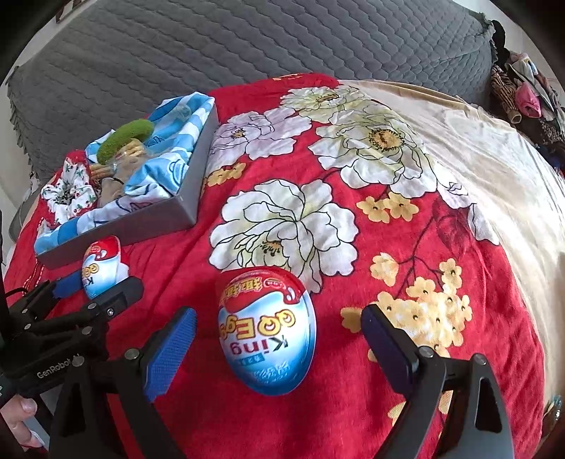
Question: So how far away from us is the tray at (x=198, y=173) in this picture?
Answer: About 19.9 centimeters.

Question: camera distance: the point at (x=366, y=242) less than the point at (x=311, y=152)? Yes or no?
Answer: Yes.

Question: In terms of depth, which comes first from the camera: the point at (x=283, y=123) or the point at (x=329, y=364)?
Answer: The point at (x=329, y=364).

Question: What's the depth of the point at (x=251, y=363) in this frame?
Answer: About 8.5 centimeters.

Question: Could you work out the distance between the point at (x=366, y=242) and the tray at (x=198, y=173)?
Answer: About 16.9 centimeters.

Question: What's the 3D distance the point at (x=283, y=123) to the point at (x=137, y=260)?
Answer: About 23.7 centimeters.

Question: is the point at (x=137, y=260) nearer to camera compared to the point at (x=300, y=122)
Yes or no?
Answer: Yes.

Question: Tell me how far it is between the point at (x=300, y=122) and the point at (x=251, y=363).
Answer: About 26.9 centimeters.

